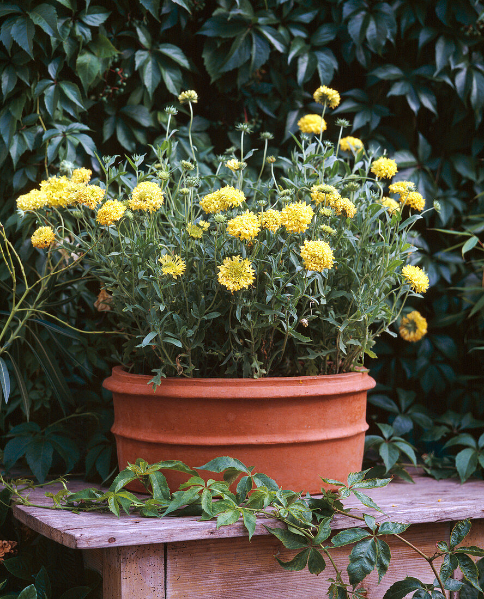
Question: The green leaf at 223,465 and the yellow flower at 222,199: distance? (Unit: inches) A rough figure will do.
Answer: Just about 14 in.

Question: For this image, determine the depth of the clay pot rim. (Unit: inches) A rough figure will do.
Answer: 47 in.

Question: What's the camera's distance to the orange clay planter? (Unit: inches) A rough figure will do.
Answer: About 47 in from the camera.

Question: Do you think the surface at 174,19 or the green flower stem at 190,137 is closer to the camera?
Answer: The green flower stem at 190,137.

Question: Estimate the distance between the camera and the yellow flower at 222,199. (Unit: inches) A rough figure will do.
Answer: Estimated at 47 in.

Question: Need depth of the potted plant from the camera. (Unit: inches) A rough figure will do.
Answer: Roughly 47 in.

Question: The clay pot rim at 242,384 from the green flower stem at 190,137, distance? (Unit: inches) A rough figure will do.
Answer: About 15 in.

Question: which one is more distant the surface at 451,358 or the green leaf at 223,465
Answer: the surface at 451,358

